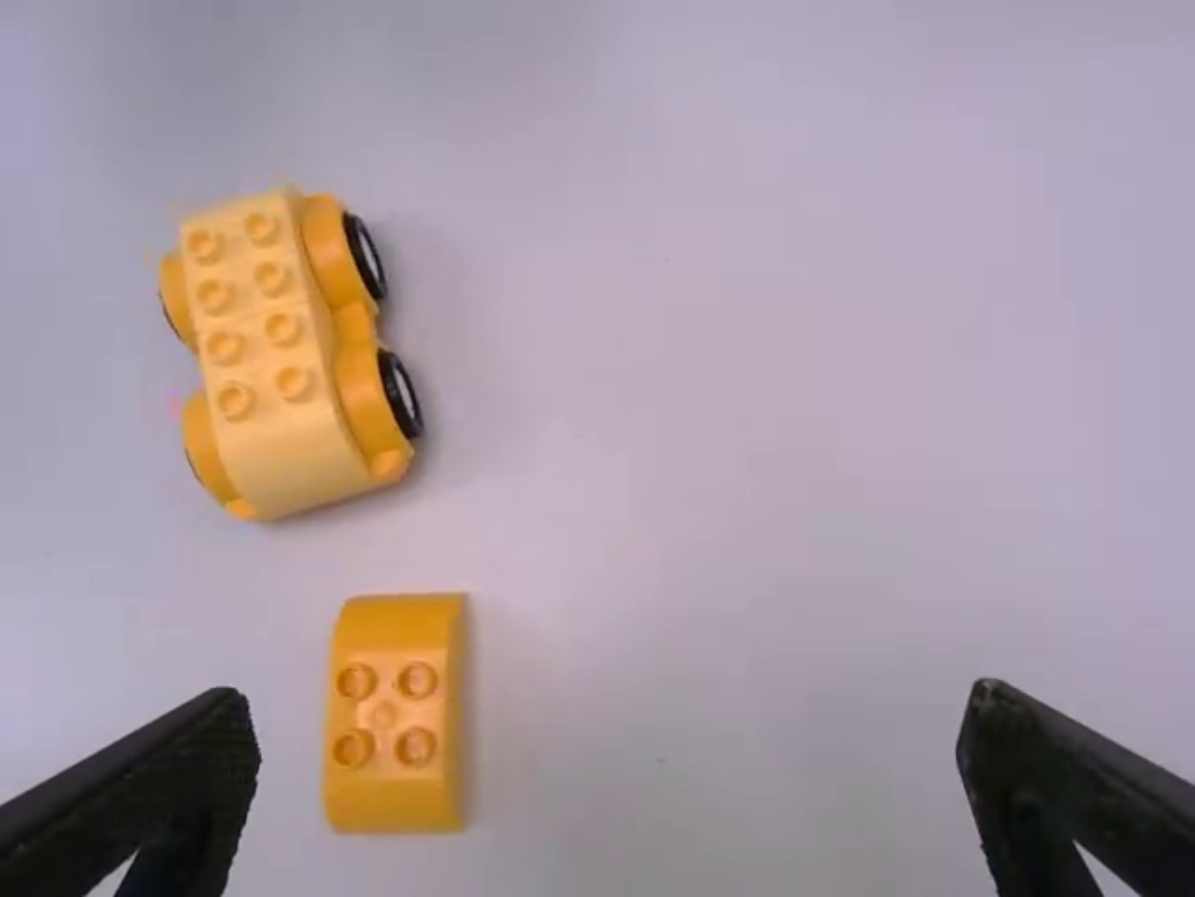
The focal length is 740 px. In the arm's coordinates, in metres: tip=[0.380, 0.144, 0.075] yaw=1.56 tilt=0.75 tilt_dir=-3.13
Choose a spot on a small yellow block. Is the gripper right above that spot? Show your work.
Small yellow block: at (393, 733)
Where the gripper would land: (617, 700)
Error right in the image: about -0.055 m
Error up in the image: about -0.007 m
Image right, in the arm's axes = (cos(yaw), sin(yaw)) = (cos(1.56), sin(1.56)) = (0.011, 1.000)
Image up, in the arm's axes = (-sin(yaw), cos(yaw)) = (-1.000, 0.011)
Move = error right * image right + error up * image up = -0.055 * (0.011, 1.000) + (-0.007) * (-1.000, 0.011) = (0.006, -0.055) m
Goal = tip + move = (0.380, 0.144) + (0.006, -0.055) = (0.386, 0.089) m
Length of the move = sqrt(0.006^2 + (-0.055)^2) = 0.055 m
Lined up (within 0.02 m)? 0.055 >= 0.02, so no
